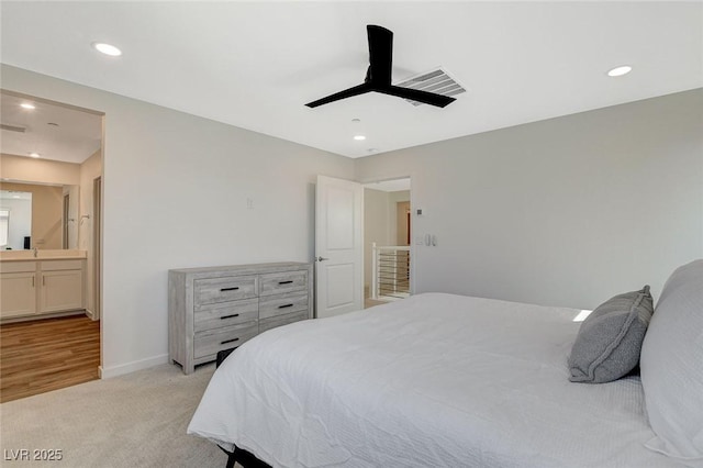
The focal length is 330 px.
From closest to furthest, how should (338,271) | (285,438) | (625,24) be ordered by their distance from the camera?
1. (285,438)
2. (625,24)
3. (338,271)

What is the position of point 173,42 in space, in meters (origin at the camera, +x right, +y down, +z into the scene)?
(-1.12, -1.20, 2.07)

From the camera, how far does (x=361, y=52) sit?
216 cm

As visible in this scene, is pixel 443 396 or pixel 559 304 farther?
pixel 559 304

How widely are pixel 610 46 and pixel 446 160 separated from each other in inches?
82.0

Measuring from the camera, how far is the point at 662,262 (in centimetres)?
280

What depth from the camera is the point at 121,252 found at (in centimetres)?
287

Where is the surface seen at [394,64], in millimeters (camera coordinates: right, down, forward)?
(303, -1185, 2311)

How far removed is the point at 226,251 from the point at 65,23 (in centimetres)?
222

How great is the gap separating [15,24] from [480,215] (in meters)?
4.05

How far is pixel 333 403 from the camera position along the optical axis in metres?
1.12

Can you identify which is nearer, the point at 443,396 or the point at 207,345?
the point at 443,396

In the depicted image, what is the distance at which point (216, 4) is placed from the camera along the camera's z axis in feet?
5.74

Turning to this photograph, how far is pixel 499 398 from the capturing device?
1006mm

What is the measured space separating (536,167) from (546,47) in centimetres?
156

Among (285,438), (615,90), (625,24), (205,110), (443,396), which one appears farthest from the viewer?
(205,110)

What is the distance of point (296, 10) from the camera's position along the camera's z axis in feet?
5.85

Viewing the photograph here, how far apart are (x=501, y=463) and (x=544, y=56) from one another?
2.43 m

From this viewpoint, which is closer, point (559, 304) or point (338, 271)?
point (559, 304)

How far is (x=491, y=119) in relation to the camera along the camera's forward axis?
3.40 meters

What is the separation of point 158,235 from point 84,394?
136 centimetres

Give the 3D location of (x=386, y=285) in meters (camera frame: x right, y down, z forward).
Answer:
(0.72, 1.06, 6.90)

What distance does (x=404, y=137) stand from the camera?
13.3 feet
